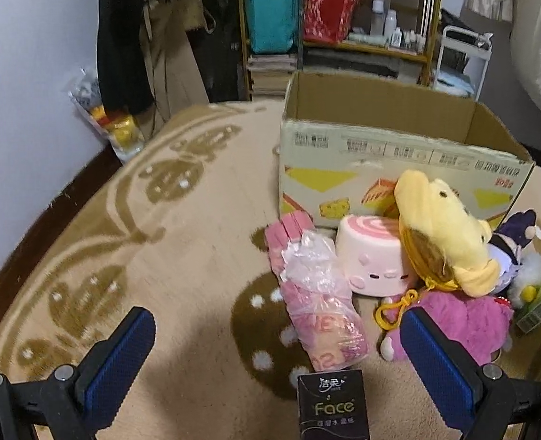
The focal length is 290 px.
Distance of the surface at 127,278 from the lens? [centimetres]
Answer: I'd say 25.6 cm.
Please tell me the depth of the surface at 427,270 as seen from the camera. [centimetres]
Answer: Somewhere near 18.1 cm.
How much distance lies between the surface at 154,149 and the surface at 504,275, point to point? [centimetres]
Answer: Around 49.4 cm.
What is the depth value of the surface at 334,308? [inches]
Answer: 8.1 in.
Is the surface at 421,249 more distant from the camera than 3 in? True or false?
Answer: true
